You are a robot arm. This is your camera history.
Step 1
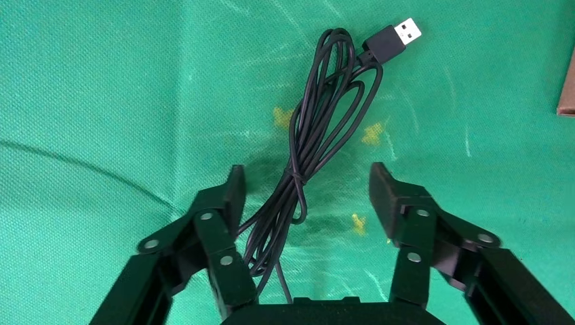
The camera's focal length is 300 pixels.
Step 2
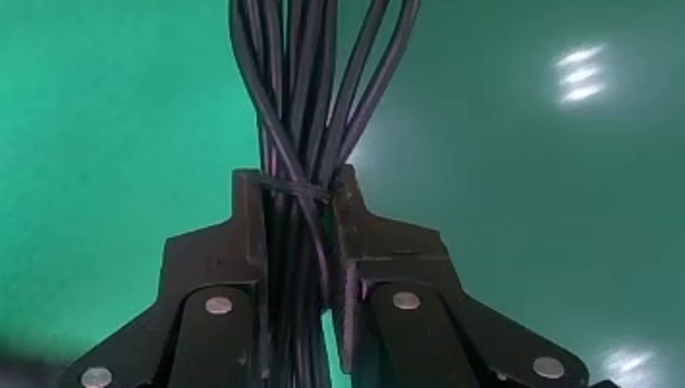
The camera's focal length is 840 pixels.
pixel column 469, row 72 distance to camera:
20.0 in
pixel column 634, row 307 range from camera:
23.7 in
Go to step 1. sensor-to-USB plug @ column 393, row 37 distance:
6.4 in
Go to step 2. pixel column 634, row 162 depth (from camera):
23.0 in
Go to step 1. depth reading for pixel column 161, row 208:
6.5 in
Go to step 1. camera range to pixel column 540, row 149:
8.4 in
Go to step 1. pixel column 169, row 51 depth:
5.8 in
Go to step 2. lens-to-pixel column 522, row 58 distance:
20.8 in
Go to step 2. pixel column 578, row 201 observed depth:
22.4 in
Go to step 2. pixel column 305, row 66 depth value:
5.7 in
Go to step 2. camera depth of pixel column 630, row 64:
22.4 in
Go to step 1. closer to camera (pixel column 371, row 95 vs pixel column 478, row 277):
Pixel column 478, row 277
